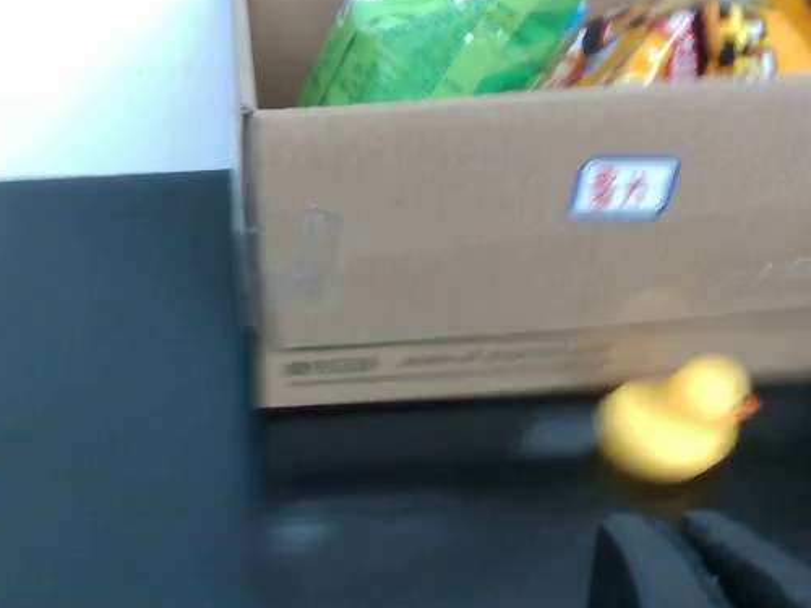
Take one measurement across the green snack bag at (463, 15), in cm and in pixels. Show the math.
Physical span ≈ 10.8 cm
Edge pixels: (336, 24), (585, 7)
Apparent span = √((585 − 336)² + (24 − 7)²) = 250 px
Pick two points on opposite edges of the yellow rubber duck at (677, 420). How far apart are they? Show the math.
Physical span ≈ 4.3 cm
Edge pixels: (663, 380), (697, 475)
Apparent span = √((697 − 663)² + (475 − 380)²) = 101 px
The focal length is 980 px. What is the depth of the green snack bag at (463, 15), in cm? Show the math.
Distance from the camera = focal length × physical span / apparent span = 980 × 10.8 / 250 = 42.3 cm
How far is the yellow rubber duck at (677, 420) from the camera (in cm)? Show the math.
Distance from the camera = focal length × physical span / apparent span = 980 × 4.3 / 101 = 41.7 cm
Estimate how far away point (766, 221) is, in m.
0.39
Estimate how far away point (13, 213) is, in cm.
58.6
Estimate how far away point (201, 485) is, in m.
0.41
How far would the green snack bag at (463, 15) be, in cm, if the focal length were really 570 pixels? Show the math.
Distance from the camera = focal length × physical span / apparent span = 570 × 10.8 / 250 = 24.6 cm
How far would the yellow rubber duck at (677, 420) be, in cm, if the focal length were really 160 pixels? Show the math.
Distance from the camera = focal length × physical span / apparent span = 160 × 4.3 / 101 = 6.8 cm
